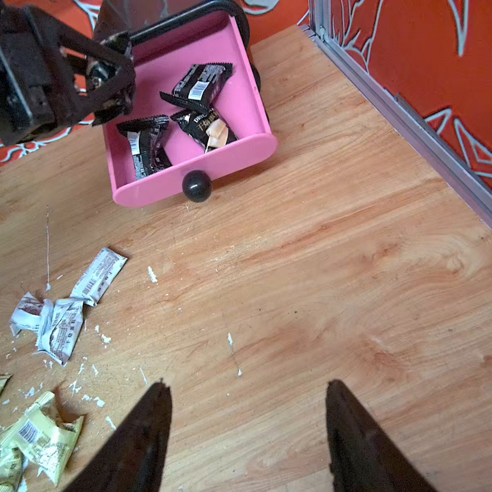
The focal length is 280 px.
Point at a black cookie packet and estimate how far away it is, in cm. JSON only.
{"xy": [203, 127], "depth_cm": 28.2}
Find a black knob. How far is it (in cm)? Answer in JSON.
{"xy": [198, 187], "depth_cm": 27.1}
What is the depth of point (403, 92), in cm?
44.7
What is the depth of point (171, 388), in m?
0.291
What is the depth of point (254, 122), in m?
0.299
